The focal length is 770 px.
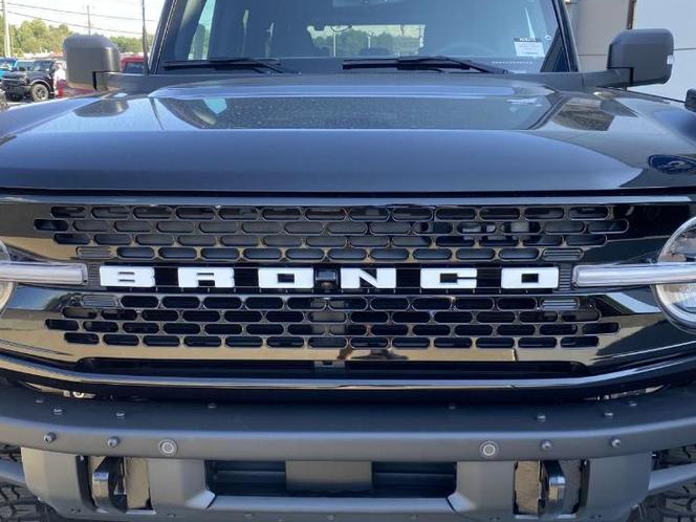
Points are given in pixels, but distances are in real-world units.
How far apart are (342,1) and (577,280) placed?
1.90 m

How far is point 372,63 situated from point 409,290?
1.45 meters

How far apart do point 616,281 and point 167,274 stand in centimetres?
94

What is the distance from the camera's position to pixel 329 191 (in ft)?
5.15

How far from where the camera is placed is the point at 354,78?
261 cm

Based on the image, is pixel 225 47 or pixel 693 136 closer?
pixel 693 136

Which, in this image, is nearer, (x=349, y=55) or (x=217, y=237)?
(x=217, y=237)

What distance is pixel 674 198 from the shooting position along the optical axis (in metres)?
1.60

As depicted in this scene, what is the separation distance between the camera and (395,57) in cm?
288

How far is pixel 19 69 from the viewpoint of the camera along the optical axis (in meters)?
29.7

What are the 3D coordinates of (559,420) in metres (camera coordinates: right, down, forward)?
(0.45, 0.34, 1.61)

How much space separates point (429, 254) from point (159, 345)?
0.61 metres

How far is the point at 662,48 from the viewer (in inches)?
114

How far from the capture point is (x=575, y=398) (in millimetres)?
1694

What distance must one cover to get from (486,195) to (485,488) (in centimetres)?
62

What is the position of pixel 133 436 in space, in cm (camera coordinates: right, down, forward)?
(-44, 36, 161)

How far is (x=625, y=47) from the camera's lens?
2886mm

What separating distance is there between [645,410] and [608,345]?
0.54 ft

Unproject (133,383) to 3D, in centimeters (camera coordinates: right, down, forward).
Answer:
(-46, 26, 168)

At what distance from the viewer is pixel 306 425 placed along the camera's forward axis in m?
1.61

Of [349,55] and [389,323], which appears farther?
[349,55]
